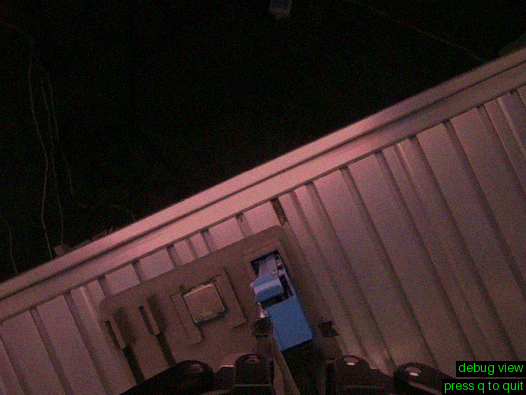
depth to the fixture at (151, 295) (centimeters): 34.1
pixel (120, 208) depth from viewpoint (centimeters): 121.1
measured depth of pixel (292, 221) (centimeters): 35.8
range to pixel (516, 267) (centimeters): 35.4
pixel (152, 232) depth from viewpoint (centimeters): 35.8
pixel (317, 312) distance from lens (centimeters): 34.8
